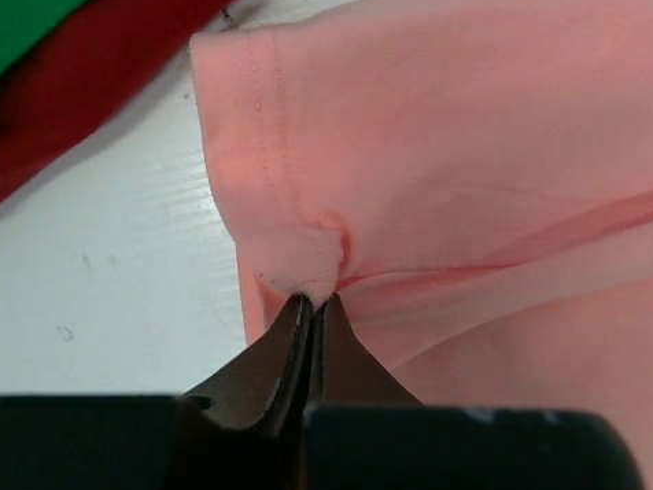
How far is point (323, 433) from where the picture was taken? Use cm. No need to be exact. It's 3 cm away.
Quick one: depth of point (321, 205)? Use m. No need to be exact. 0.16 m or so.
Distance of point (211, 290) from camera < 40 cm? yes
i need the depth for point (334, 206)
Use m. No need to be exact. The depth is 0.16 m.
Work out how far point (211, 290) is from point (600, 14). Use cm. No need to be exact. 16 cm or so.
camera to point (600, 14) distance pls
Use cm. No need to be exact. Roughly 15 cm.
